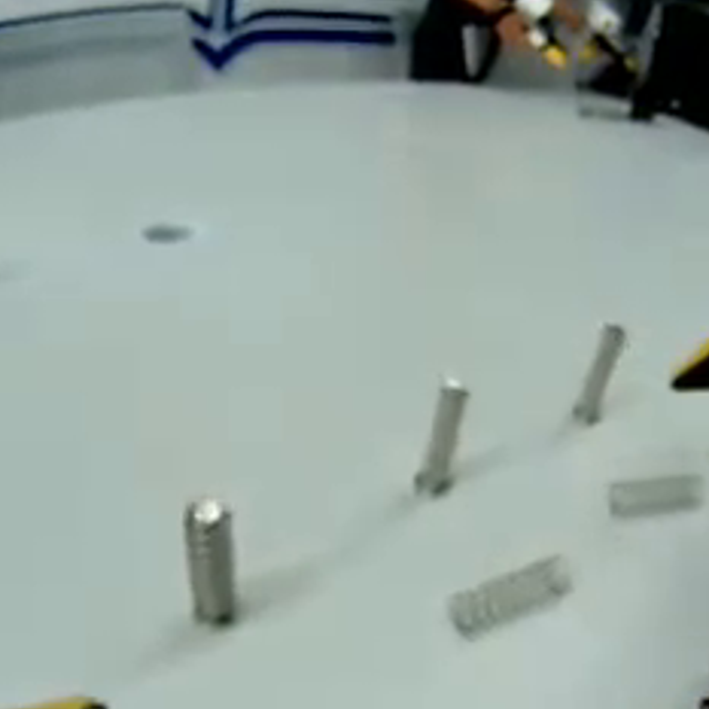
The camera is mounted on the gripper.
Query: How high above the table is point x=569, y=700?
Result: It's 0.0 cm up.
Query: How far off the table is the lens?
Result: It's 20.8 cm up.
